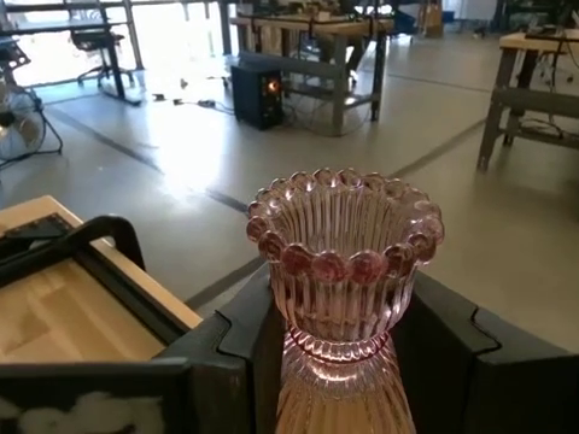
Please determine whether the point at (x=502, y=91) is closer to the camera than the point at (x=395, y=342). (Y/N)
N

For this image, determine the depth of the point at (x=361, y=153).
9 ft

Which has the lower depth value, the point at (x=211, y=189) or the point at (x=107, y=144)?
the point at (x=211, y=189)

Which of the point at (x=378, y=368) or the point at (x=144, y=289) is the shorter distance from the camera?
the point at (x=378, y=368)

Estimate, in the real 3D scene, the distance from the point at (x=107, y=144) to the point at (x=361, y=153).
6 ft

